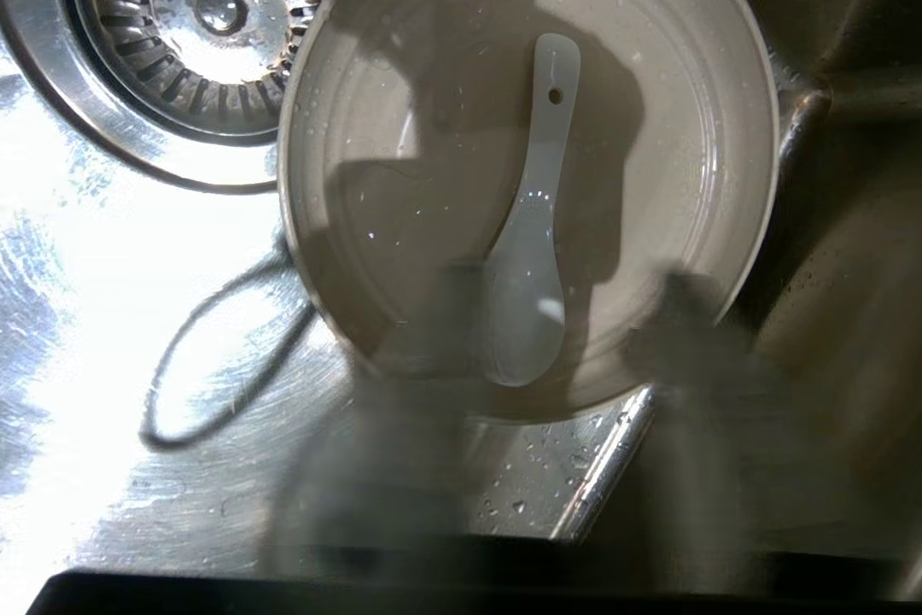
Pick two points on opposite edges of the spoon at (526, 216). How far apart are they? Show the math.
Actual size ≈ 14.1 cm
Endpoints: (515, 386), (539, 36)
Apparent size = √((539 - 515)² + (386 - 36)²) = 351 px
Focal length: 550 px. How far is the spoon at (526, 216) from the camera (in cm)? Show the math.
Distance from the camera = focal length · actual size / apparent size = 550 · 14.1 / 351 = 22.1 cm
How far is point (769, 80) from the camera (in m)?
0.226
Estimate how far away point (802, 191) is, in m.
0.259
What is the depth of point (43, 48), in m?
0.181
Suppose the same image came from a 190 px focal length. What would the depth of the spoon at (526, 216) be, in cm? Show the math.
Distance from the camera = focal length · actual size / apparent size = 190 · 14.1 / 351 = 7.6 cm
